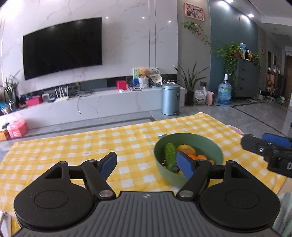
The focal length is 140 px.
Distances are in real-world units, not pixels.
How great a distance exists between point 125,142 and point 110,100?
50.47 inches

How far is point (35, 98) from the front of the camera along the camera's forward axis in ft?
4.71

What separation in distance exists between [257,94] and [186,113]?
102.64 inches

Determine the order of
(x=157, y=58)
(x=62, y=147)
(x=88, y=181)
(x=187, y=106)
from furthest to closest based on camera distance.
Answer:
(x=187, y=106)
(x=157, y=58)
(x=62, y=147)
(x=88, y=181)

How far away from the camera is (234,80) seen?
2241 mm

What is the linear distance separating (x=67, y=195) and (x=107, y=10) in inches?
82.82

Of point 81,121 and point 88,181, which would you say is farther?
point 81,121

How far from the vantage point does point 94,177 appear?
75 mm

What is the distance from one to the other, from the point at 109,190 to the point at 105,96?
170.2 centimetres

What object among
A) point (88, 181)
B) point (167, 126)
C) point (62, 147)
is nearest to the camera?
point (88, 181)

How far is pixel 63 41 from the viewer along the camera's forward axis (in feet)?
4.21

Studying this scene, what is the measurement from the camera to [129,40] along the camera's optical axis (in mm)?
1663

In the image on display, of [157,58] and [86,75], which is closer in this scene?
[86,75]

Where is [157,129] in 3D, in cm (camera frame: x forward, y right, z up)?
(61.2, 4.9, -3.4)

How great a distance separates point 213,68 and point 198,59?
1.404ft

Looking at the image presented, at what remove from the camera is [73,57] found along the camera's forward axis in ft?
4.70

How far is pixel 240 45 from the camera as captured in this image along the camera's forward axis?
84.59 inches

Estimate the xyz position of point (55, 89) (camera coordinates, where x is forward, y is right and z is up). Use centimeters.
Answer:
(157.7, -129.9, 45.9)

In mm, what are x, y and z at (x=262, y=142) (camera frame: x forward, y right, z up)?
(100, 118, -21)

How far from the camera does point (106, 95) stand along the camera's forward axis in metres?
1.65

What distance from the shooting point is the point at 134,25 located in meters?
1.57

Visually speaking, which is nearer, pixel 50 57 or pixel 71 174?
pixel 71 174

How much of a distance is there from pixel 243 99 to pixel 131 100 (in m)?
2.69
